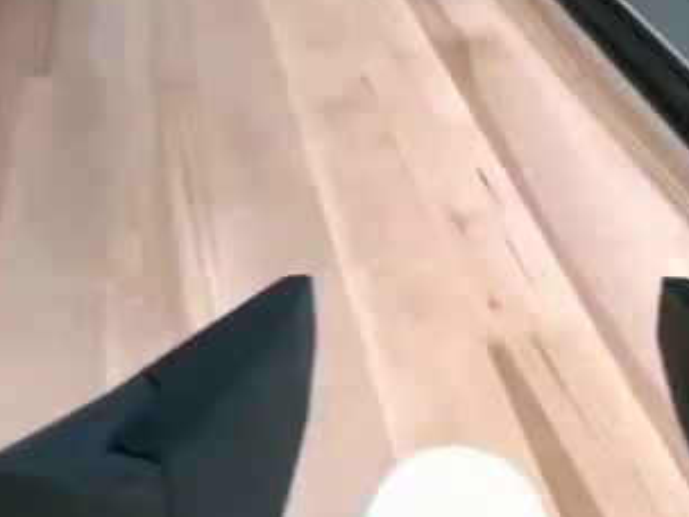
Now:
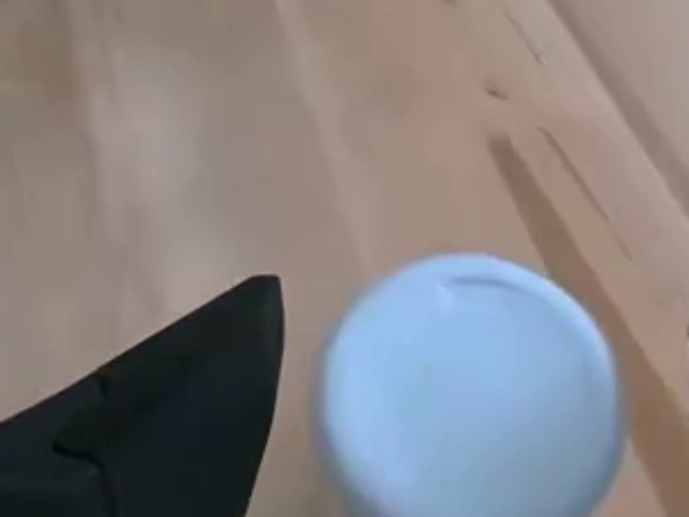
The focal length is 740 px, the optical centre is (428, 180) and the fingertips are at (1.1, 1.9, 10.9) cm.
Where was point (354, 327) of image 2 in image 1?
[383, 490]
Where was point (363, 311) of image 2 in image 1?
[390, 479]
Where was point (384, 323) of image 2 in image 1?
[403, 486]
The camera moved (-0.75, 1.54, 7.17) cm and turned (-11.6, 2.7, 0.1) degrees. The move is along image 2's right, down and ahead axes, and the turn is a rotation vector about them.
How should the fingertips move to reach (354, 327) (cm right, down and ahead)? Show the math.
In image 1: (383, 490)
Lens distortion: small
Corrected for the turn = (383, 490) rotated by (11.6, -2.7, -0.1) degrees = (352, 326)
Disparity in x = 352 - 354 = -2 px, too small to triangulate
Depth ≈ 9.1 cm
Right of the camera = (x - centre x) × depth / focal length = (354 - 428) × 9.1 / 740 = -0.9 cm
Down from the camera = (y - centre y) × depth / focal length = (327 - 180) × 9.1 / 740 = 1.8 cm
From the fingertips = (right, down, depth) - fingertips = (-0.9, 1.8, 9.1) - (1.1, 1.9, 10.9) = (-2.0, -0.1, -1.8) cm
If I closed now, would that point be between the fingertips? yes
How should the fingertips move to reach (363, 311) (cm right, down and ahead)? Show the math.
In image 1: (390, 479)
Lens distortion: small, but the point shifts too little to triangulate reliably
Depth ≈ 9.3 cm
Right of the camera = (x - centre x) × depth / focal length = (363 - 428) × 9.3 / 740 = -0.8 cm
Down from the camera = (y - centre y) × depth / focal length = (311 - 180) × 9.3 / 740 = 1.6 cm
From the fingertips = (right, down, depth) - fingertips = (-0.8, 1.6, 9.3) - (1.1, 1.9, 10.9) = (-1.9, -0.3, -1.6) cm
If I closed now, would that point be between the fingertips? yes
